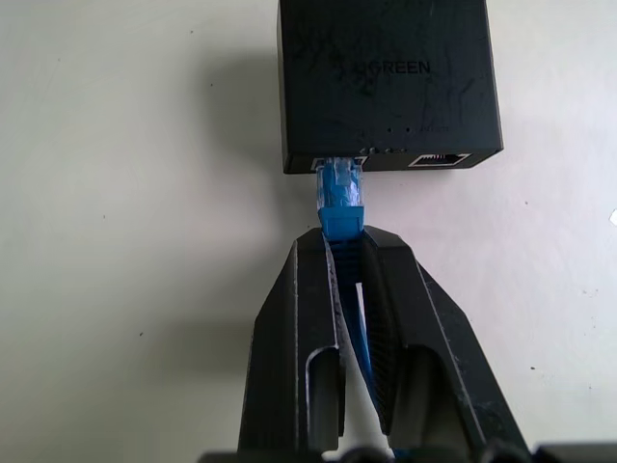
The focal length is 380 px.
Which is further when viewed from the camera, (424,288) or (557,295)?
(557,295)

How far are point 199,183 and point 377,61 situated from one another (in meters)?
0.056

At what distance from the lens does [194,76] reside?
4.46 inches

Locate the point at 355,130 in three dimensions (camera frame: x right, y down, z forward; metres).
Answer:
(0.012, -0.023, 0.087)

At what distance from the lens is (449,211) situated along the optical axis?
0.115 m

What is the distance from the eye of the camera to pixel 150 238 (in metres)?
0.104

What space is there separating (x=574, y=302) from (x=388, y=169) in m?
0.072

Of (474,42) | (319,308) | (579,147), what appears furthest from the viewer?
(579,147)

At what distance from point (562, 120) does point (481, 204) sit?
4.4 centimetres

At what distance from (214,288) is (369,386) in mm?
47

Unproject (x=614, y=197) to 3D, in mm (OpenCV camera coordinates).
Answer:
(101, -11, 122)

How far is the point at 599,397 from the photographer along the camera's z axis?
0.109 metres

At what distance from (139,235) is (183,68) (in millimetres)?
52

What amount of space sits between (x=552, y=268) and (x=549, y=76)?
0.066 metres

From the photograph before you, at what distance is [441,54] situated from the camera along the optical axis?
0.089 m

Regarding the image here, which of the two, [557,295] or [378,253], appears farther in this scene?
[557,295]

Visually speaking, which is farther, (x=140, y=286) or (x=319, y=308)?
(x=140, y=286)

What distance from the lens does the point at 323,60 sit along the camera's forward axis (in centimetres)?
8.7

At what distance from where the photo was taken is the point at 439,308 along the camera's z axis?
0.220ft

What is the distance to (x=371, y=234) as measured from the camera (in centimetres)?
8.8

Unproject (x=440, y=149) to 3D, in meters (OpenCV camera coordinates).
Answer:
(0.032, -0.019, 0.089)

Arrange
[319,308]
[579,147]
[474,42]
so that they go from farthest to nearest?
[579,147]
[474,42]
[319,308]

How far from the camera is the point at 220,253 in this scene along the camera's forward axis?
10.4cm
